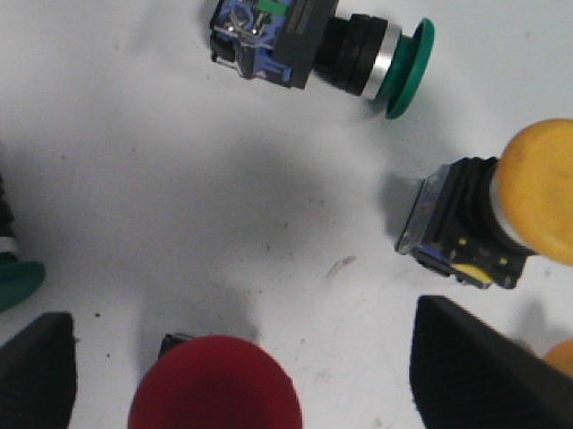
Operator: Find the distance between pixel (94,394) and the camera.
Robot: 19.6 cm
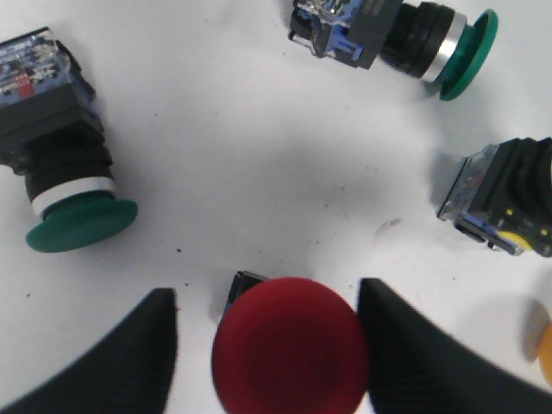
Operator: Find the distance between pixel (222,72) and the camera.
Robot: 19.3 cm
